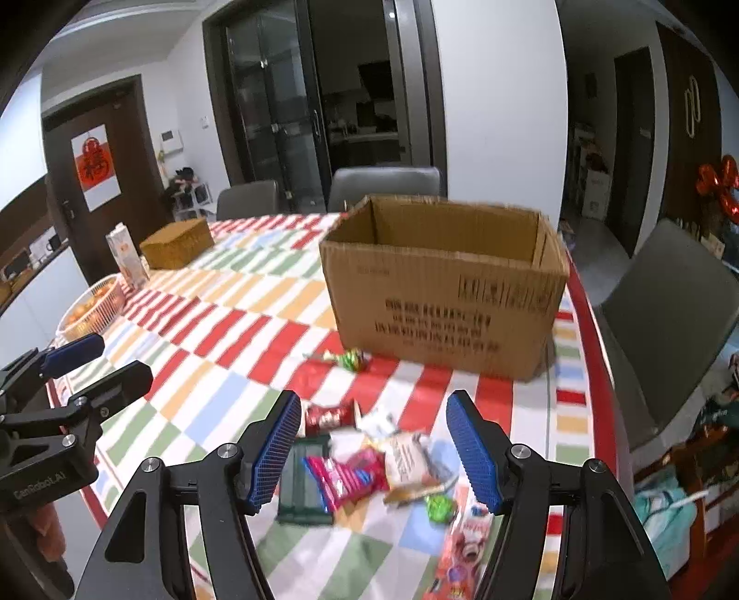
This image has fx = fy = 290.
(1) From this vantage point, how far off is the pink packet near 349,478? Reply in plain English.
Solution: The camera is 20.1cm from the pink packet near 349,478.
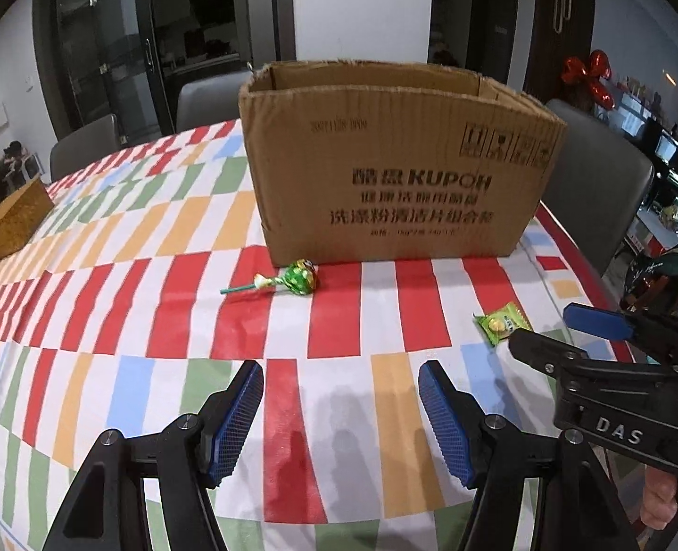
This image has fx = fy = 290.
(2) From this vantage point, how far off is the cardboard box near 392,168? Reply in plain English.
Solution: The camera is 17.6cm from the cardboard box near 392,168.
